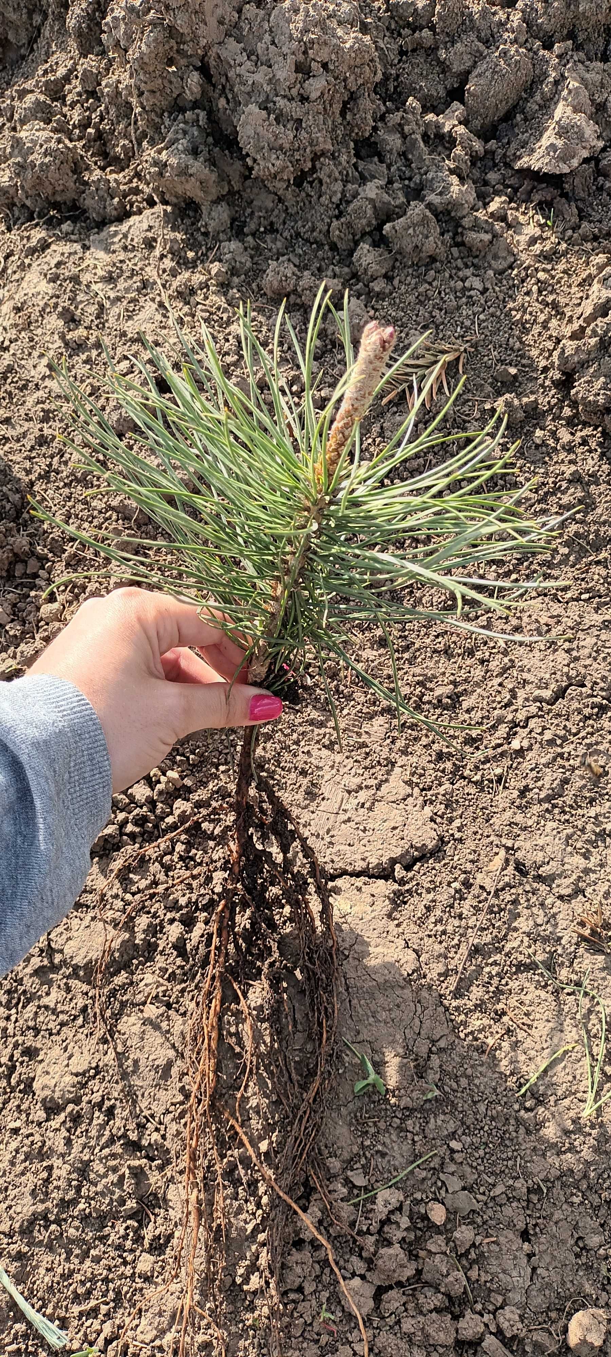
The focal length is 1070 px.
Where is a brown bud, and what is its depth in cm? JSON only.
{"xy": [357, 393], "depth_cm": 51.7}
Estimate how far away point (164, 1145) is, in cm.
76.8
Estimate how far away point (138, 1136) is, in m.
0.771
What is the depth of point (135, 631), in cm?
66.6
